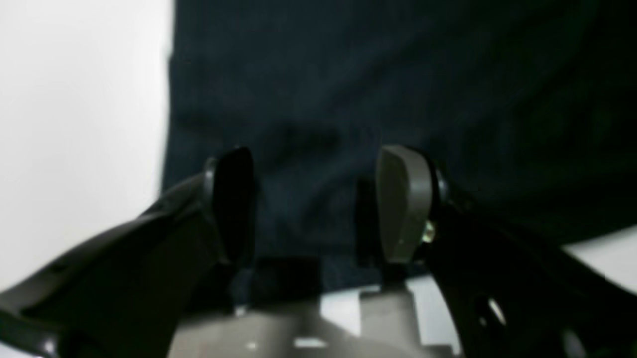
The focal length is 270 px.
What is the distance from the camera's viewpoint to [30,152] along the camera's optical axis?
159mm

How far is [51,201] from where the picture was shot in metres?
0.15

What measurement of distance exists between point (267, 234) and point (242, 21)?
14.7 centimetres

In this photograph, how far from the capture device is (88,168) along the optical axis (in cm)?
16.0

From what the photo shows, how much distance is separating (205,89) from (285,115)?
5.5cm

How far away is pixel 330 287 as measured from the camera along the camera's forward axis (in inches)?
6.22

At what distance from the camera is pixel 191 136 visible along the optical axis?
0.553ft

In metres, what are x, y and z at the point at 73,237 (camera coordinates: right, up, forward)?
(-0.142, -0.032, 0.151)

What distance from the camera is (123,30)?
0.18 m

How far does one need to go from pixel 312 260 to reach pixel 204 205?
9.6cm

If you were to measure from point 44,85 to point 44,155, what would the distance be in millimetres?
49

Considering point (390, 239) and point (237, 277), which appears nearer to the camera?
point (390, 239)

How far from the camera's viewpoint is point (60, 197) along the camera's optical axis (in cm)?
15.5

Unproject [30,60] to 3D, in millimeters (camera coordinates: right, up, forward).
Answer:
(-193, 80, 173)

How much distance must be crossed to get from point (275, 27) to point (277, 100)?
0.179ft

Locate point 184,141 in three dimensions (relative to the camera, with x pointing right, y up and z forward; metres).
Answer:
(-0.086, 0.025, 0.168)

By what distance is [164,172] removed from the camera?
0.16 metres

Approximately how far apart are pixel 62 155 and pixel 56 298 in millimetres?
165

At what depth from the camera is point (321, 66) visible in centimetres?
18.0

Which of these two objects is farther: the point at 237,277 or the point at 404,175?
the point at 237,277

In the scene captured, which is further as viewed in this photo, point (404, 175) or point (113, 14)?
point (113, 14)
